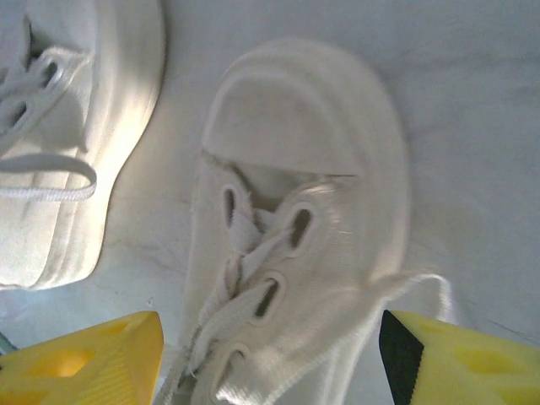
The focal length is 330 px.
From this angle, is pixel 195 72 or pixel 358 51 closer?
pixel 358 51

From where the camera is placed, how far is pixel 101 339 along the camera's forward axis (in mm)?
74

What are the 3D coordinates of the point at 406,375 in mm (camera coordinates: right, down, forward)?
(33, 41, 78)

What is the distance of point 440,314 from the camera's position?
0.157 meters

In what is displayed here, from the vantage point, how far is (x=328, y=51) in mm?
128

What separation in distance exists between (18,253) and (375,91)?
231 millimetres

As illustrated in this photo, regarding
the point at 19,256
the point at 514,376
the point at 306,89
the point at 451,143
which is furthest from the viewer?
the point at 19,256

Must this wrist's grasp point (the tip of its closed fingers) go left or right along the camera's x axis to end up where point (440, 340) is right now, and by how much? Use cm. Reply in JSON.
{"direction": "right", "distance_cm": 3.7}

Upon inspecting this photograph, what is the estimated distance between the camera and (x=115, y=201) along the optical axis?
257 mm

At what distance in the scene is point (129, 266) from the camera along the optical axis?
262 millimetres

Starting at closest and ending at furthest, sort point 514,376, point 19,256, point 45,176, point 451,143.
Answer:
point 514,376 < point 451,143 < point 45,176 < point 19,256

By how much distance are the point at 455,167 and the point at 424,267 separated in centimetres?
4.8

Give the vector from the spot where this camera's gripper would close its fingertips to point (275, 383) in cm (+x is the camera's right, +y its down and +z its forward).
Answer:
(0.2, 2.4, 1.6)

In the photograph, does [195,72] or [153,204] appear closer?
[195,72]

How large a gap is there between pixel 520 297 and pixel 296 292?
0.318 feet

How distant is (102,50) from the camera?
17.0cm

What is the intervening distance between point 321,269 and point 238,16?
5.68 inches

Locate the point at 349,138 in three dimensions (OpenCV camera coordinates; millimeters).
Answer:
(30, -23, 120)

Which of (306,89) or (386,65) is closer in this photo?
(306,89)

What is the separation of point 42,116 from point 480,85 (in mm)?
221

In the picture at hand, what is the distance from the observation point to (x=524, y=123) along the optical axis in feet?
0.428

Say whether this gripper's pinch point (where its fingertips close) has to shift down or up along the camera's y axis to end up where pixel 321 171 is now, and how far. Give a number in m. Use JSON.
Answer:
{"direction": "up", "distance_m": 0.047}

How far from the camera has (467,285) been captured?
15.0 centimetres

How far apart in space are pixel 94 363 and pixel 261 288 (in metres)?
0.075

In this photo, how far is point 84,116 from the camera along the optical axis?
0.192 meters

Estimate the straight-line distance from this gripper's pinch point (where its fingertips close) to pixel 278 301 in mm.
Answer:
42

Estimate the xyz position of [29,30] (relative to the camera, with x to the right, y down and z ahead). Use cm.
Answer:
(-14.0, -10.3, 19.5)
